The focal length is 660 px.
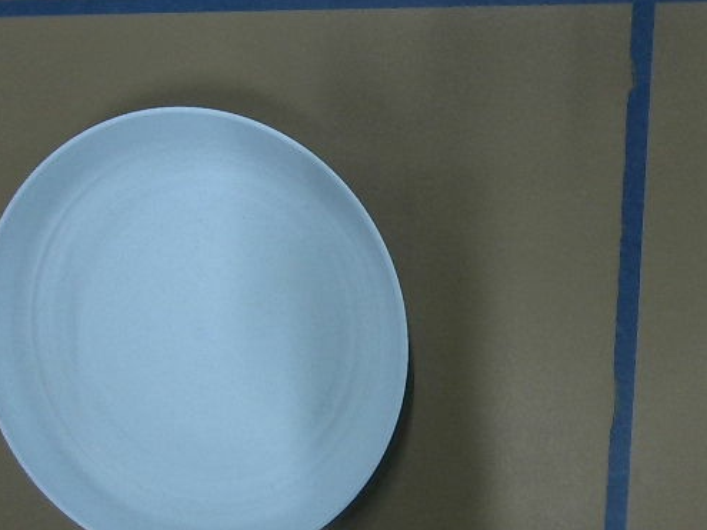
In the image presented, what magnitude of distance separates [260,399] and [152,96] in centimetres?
17.0

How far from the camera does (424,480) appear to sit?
0.341m

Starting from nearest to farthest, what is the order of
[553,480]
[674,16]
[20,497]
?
[674,16] → [553,480] → [20,497]

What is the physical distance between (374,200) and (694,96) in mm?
158

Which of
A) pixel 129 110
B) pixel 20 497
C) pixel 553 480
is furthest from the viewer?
pixel 20 497

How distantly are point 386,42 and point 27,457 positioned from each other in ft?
0.940

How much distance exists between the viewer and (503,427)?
0.329 m

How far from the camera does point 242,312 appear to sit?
348 mm

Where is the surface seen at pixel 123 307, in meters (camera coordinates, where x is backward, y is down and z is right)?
(-0.359, 0.023, -0.122)

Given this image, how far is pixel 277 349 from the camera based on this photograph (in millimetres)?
345

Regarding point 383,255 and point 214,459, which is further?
point 214,459

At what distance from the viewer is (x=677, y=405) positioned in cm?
31.1

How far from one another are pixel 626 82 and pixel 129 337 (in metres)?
0.283

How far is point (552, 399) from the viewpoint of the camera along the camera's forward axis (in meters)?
0.323

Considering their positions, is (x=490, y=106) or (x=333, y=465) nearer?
(x=490, y=106)

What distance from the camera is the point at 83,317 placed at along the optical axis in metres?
0.362

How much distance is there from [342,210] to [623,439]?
174 mm

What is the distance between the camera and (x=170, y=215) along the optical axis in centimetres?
34.8

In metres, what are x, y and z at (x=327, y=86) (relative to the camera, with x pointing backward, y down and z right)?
(-0.331, -0.090, -0.013)

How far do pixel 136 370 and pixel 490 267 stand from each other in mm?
195

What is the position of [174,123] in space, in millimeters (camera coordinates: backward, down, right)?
(-323, -69, -87)

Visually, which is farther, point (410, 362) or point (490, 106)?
point (410, 362)

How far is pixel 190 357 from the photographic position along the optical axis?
1.167 ft
